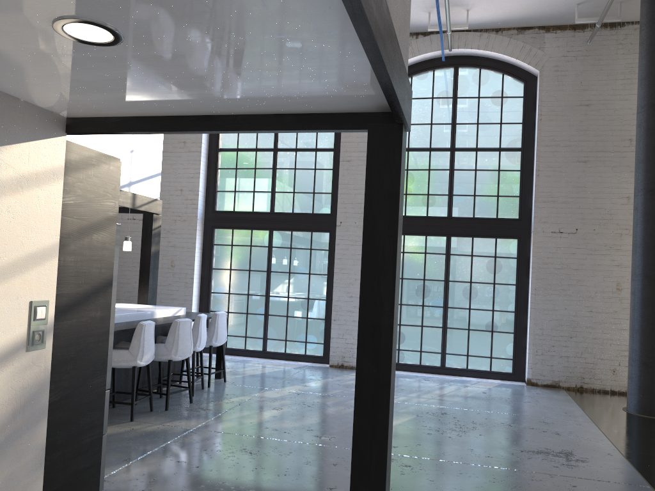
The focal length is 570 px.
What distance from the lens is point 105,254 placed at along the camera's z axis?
11.8 ft

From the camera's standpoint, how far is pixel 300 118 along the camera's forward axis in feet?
9.06

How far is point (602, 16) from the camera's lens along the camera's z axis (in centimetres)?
753

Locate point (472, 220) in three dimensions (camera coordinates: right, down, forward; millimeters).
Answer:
(2291, -528, 8970)

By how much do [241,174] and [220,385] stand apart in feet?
13.5

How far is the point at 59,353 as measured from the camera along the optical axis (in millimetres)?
3217

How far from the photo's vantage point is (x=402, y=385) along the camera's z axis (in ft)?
26.0

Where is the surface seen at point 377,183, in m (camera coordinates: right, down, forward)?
(0.22, -0.32, 2.53)

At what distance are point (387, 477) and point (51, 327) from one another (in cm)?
192

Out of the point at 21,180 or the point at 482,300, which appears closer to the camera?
the point at 21,180

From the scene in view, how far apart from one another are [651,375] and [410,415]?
119 inches

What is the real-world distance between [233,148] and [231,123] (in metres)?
7.42

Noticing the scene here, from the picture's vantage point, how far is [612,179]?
326 inches

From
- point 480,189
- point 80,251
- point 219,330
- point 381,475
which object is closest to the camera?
point 381,475

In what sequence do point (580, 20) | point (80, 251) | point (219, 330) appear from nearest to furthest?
point (80, 251), point (219, 330), point (580, 20)

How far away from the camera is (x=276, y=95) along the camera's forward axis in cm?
250

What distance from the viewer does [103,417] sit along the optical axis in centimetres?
365

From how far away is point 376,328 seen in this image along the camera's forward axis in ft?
8.20

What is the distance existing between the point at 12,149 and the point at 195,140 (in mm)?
7365

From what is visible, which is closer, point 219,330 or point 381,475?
point 381,475

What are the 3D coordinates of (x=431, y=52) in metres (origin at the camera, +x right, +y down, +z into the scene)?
(1.65, -3.20, 9.00)

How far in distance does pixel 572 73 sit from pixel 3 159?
8.09 meters

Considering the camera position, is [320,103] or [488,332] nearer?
[320,103]
